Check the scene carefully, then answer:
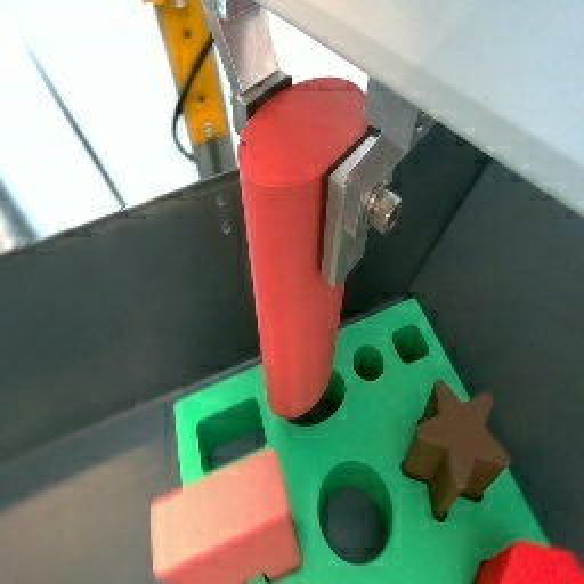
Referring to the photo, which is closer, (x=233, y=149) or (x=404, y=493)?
(x=404, y=493)

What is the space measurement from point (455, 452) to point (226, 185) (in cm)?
22.2

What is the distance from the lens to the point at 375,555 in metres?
0.276

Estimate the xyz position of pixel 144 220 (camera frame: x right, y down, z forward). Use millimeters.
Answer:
(-115, -44, 290)

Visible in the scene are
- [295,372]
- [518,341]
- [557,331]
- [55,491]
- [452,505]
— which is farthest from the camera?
[55,491]

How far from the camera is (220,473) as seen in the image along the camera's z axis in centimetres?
17.2

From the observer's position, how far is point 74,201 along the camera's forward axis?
0.344 metres

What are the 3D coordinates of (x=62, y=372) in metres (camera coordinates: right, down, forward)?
(-0.204, 0.056, 0.323)

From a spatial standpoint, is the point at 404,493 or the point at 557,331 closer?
the point at 404,493

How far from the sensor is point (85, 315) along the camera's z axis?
0.307 meters

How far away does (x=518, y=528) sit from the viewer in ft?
0.776

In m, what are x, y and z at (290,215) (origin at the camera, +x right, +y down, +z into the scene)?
(0.002, -0.020, 0.126)

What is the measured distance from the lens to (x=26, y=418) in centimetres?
33.2

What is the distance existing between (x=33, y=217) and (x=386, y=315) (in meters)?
0.339

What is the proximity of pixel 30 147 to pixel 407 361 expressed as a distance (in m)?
0.379

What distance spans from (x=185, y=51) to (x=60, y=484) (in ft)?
1.024

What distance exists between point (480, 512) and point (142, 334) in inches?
11.57

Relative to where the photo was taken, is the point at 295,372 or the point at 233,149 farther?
the point at 233,149

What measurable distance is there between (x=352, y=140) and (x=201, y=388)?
288mm

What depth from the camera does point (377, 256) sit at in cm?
36.5

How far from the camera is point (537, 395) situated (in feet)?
0.930

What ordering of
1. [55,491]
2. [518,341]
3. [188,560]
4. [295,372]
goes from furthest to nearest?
[55,491]
[518,341]
[295,372]
[188,560]

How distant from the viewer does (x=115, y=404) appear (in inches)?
13.89
